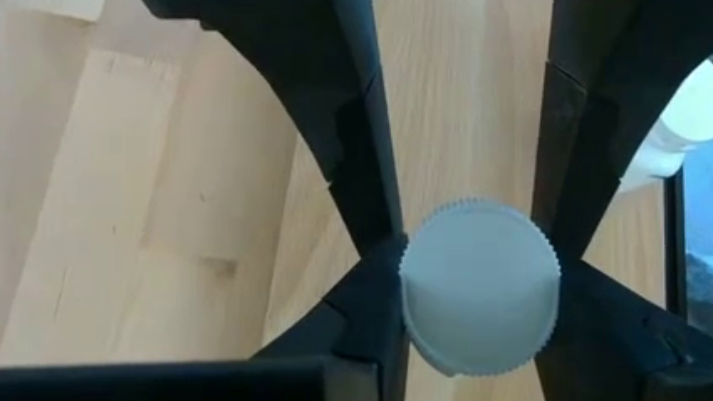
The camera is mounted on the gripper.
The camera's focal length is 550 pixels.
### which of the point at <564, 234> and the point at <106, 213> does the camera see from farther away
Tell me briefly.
The more distant is the point at <106, 213>.

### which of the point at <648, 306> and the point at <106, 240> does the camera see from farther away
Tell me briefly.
The more distant is the point at <106, 240>.

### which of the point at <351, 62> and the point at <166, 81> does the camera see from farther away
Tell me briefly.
The more distant is the point at <166, 81>.

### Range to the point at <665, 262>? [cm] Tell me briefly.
Estimated at 29 cm.

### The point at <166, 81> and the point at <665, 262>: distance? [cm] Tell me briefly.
It comes to 29 cm.

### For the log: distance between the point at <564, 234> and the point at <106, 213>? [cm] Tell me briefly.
My estimate is 24 cm.

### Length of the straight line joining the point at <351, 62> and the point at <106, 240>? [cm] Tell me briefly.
~22 cm

